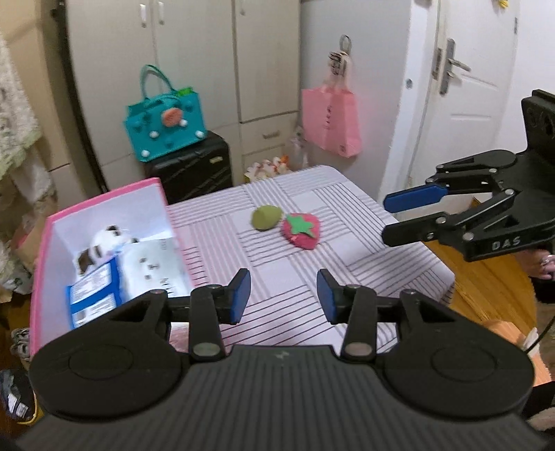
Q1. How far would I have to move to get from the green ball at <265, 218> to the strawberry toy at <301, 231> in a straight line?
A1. 6.5 centimeters

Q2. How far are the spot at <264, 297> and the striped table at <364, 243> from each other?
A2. 19.4 centimeters

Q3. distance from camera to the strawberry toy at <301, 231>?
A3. 39.9 centimeters

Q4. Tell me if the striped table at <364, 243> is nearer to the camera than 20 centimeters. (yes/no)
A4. No

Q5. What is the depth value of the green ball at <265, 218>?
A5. 42.6 centimeters

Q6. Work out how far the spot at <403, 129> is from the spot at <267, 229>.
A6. 70.5 centimeters

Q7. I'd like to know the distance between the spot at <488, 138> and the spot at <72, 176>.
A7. 225.7 centimeters

